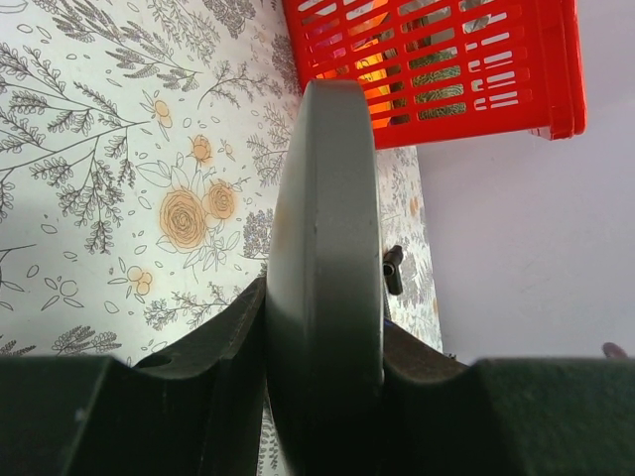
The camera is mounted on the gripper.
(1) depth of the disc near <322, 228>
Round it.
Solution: 7 centimetres
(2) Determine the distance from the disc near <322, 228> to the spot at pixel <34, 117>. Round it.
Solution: 18 centimetres
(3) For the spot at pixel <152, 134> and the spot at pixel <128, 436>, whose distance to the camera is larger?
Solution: The spot at pixel <152, 134>
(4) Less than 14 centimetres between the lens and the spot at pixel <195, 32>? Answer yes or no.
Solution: No
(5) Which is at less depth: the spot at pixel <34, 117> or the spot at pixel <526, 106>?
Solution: The spot at pixel <34, 117>
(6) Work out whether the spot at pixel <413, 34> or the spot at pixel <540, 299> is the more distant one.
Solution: The spot at pixel <540, 299>
